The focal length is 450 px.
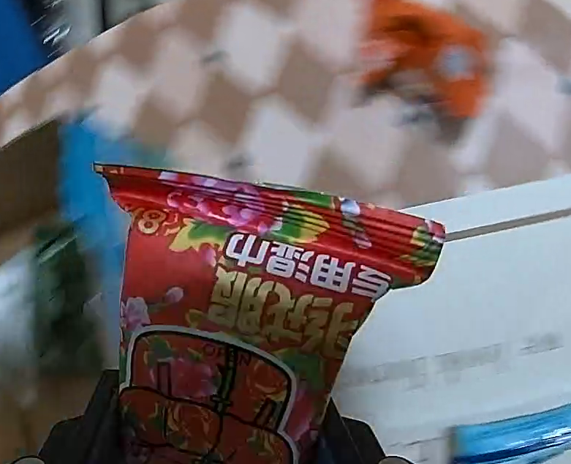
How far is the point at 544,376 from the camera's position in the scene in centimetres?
23.1

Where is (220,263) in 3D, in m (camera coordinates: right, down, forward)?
(-0.013, 0.006, 0.086)

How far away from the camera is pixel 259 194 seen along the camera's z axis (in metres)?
0.087

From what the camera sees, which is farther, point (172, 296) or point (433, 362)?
point (433, 362)

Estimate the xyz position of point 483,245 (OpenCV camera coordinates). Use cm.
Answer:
(11.7, 0.6, 24.7)

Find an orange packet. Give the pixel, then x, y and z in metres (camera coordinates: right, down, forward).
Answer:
(424, 61), at (0.082, -0.098, 0.237)

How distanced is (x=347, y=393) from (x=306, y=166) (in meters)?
0.142

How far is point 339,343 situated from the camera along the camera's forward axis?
8.5 cm

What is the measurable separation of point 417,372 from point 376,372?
26mm

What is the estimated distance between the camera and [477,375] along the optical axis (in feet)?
0.795

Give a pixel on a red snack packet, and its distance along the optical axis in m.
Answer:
(234, 354), 0.087 m

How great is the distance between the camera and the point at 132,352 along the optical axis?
0.092 m

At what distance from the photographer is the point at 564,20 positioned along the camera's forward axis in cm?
23.5

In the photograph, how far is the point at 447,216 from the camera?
254 mm

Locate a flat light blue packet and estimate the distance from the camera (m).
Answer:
(563, 419), 0.215 m

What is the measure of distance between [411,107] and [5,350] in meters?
0.335

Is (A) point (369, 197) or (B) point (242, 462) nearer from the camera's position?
(B) point (242, 462)

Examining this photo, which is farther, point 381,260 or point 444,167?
point 444,167

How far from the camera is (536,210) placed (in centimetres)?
23.9

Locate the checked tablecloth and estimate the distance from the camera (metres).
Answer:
(286, 61), 0.284 metres
